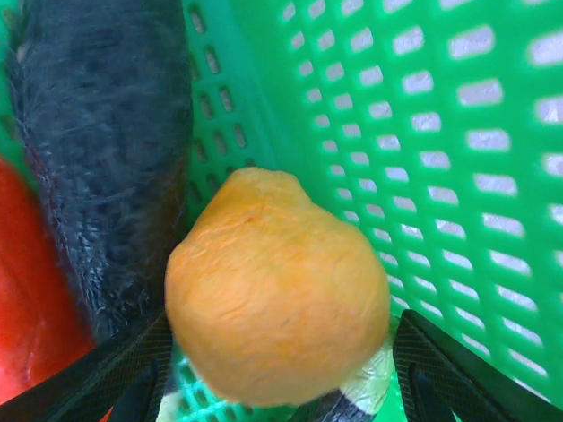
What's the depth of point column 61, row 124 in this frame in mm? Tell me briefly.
Approximately 72 millimeters.
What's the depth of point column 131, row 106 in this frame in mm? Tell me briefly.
Approximately 72 millimeters.
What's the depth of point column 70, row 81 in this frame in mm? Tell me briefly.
Approximately 70 millimeters.
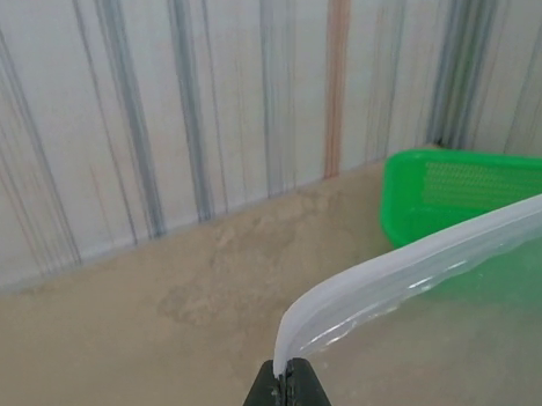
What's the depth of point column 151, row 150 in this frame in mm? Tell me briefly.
Approximately 667 millimeters.
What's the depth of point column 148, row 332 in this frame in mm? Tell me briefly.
Approximately 544 millimeters.
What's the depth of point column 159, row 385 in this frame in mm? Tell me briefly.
Approximately 480 millimeters.
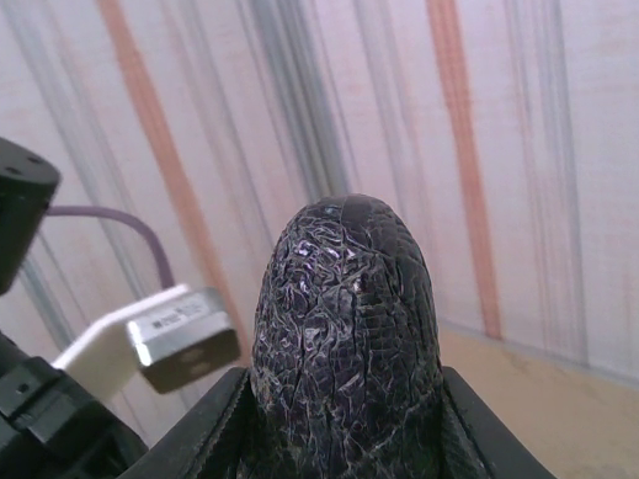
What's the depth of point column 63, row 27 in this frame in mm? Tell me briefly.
Approximately 615 millimeters.
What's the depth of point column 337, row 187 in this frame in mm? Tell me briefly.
Approximately 876 millimeters.
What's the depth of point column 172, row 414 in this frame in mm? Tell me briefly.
Approximately 771 millimeters.
